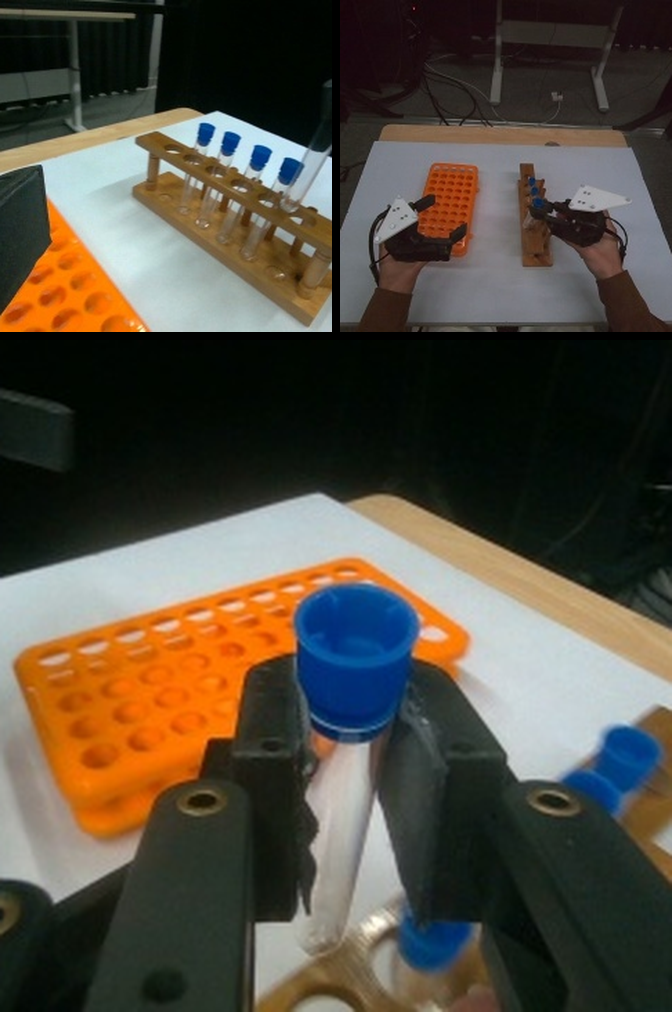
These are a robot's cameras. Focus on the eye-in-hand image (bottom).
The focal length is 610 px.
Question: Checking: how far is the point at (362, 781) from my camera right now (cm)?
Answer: 8.5

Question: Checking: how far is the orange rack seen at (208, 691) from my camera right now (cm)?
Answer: 32.0

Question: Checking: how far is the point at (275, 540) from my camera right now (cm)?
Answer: 56.5

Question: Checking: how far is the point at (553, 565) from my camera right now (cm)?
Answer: 163.0

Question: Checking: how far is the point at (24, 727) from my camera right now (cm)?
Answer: 35.4

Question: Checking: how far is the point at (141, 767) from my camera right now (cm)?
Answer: 27.3

